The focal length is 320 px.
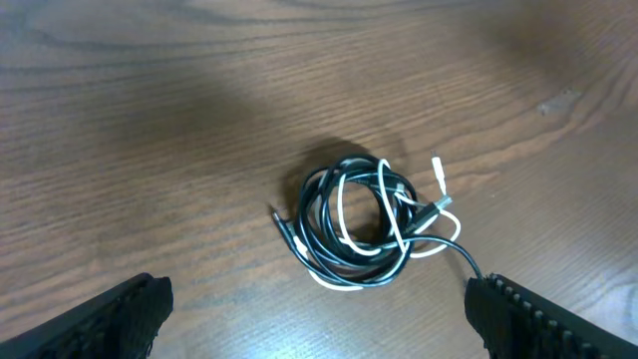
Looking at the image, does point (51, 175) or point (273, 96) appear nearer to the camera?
point (51, 175)

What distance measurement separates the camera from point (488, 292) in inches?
3.27

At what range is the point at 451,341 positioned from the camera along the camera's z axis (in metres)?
0.281

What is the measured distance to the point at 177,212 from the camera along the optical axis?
0.777 ft

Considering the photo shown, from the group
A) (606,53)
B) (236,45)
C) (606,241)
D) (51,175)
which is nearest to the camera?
(51,175)

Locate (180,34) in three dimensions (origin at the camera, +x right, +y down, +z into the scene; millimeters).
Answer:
(-117, -121, 267)

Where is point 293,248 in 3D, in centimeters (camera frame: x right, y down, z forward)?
(-2.1, 5.3, 24.7)

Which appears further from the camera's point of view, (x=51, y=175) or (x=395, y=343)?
(x=395, y=343)

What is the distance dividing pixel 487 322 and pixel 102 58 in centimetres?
29.5

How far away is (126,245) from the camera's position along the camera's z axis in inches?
8.75

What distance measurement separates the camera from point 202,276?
0.233 metres

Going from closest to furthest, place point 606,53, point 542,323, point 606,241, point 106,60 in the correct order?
1. point 542,323
2. point 106,60
3. point 606,241
4. point 606,53

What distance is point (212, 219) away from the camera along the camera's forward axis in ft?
0.798

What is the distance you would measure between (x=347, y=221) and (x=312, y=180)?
0.053 m

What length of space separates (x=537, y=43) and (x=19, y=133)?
0.531 m

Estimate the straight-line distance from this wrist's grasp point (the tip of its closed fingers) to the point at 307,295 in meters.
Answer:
0.167

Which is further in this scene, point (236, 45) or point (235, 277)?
point (236, 45)

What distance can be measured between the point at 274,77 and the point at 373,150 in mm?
109

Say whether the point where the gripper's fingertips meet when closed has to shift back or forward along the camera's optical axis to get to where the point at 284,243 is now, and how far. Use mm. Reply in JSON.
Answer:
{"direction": "forward", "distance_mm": 160}

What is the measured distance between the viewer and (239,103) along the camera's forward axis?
270mm

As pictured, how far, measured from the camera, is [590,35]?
1.447ft

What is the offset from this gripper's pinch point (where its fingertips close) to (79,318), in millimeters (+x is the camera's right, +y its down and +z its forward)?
(-48, -5, -30)

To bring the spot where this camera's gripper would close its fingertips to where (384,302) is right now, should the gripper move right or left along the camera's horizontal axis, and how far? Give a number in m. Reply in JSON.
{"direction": "right", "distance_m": 0.053}

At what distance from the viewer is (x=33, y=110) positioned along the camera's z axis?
223 millimetres

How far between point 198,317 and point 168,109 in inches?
6.19

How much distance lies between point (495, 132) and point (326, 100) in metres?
0.194

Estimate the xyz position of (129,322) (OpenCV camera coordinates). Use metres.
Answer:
(-0.044, 0.032, 0.073)
